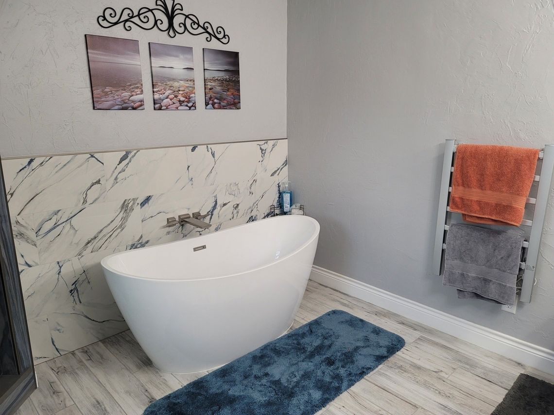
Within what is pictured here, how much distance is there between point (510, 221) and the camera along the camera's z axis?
206 cm

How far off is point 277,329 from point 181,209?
1038 millimetres

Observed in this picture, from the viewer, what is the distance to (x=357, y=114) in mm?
2807

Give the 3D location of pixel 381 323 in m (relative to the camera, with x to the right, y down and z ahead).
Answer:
(0.70, 0.78, 2.67)

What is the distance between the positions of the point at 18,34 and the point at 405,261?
259cm

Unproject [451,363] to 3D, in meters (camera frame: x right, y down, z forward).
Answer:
(0.98, 0.88, 2.26)

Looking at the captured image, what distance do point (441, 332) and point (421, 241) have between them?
0.60 m

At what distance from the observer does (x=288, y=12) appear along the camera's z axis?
10.3 ft

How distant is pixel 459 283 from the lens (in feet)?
7.64

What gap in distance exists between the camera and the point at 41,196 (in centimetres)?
216

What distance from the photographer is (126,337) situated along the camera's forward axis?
2559mm

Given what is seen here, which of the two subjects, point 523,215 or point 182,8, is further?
point 182,8

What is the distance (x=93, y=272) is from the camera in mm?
2424

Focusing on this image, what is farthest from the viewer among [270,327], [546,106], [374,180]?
[374,180]

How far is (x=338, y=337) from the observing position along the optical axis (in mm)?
2502

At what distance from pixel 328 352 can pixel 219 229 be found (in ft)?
4.00

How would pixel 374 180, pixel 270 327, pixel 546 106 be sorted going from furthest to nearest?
pixel 374 180 > pixel 270 327 > pixel 546 106

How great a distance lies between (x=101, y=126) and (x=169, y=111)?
1.48ft

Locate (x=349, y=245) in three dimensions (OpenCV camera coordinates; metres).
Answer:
(0.55, 0.29, 3.05)

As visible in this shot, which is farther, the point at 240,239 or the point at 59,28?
the point at 240,239

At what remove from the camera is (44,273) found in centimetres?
224

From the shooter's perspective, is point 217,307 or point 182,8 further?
point 182,8

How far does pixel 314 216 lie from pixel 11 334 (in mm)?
2339
